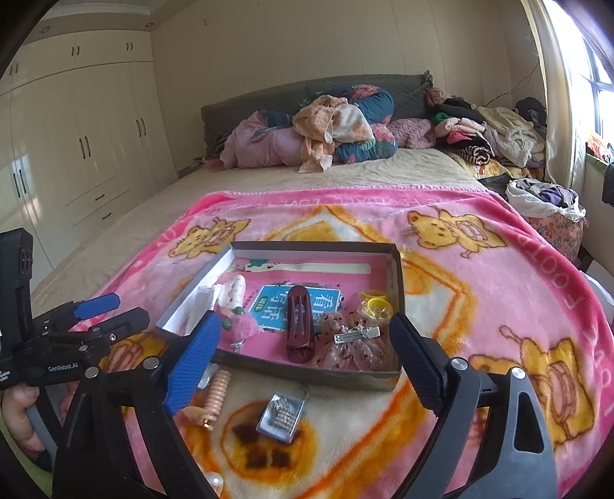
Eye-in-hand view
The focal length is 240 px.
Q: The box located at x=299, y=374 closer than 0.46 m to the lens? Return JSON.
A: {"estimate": true}
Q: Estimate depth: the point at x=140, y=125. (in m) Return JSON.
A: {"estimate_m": 1.926}
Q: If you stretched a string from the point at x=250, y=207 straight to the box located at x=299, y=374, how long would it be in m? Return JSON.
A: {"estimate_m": 0.524}
